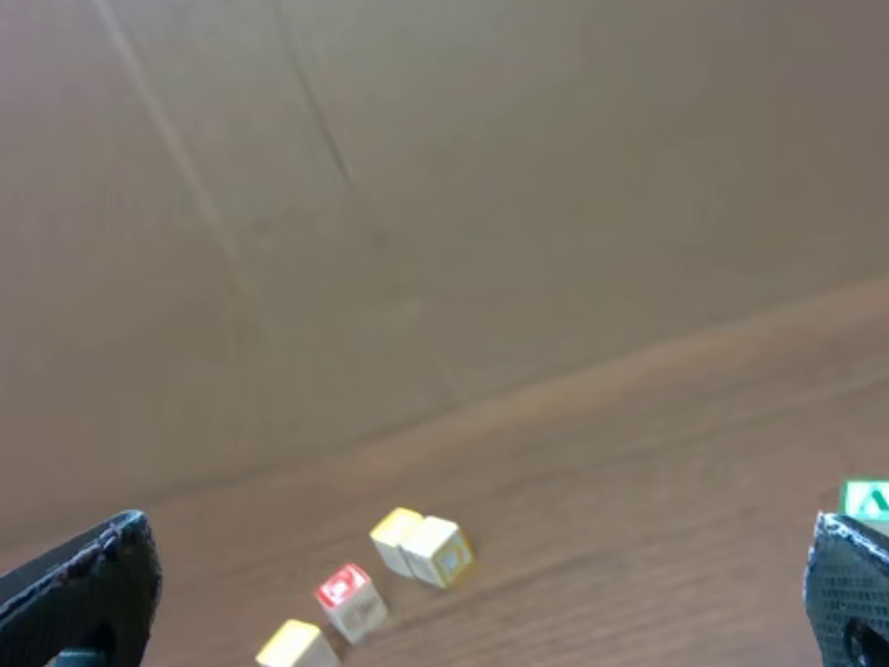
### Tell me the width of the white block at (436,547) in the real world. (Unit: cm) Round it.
4 cm.

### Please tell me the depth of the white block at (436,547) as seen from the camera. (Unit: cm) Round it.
43 cm.

